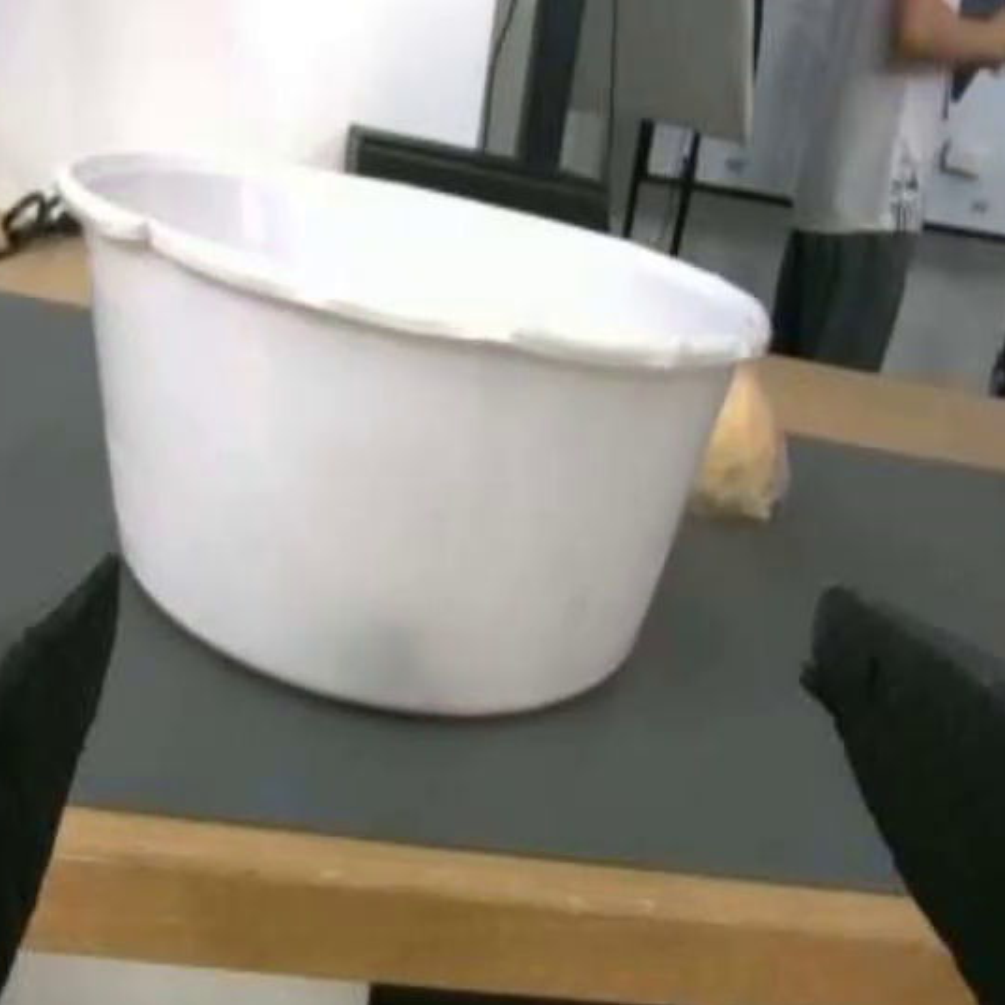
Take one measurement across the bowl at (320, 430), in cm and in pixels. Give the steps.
True size ~ 17.2 cm
Endpoints: (100, 380), (682, 513)
Size in the image = sqrt((682 - 100)**2 + (513 - 380)**2) = 597 px
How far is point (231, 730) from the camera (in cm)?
24.2
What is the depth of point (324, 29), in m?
0.771
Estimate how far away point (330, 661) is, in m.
0.249
